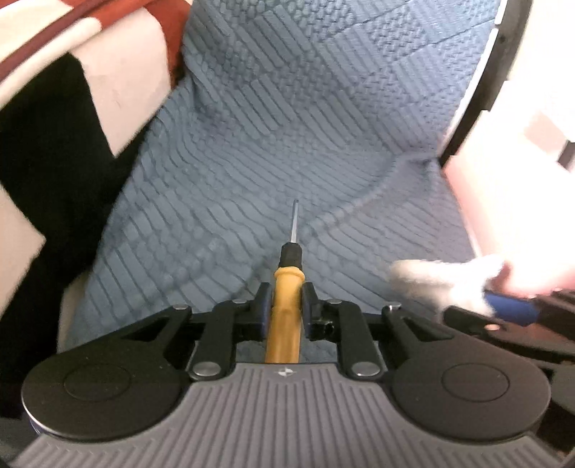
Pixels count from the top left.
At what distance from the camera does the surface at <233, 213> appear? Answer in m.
0.23m.

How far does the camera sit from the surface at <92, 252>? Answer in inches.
7in.

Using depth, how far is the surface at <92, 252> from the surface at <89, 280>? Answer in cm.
3cm.

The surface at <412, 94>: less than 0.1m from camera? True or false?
False.

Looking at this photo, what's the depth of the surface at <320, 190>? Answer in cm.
28cm.

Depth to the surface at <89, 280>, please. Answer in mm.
161mm.

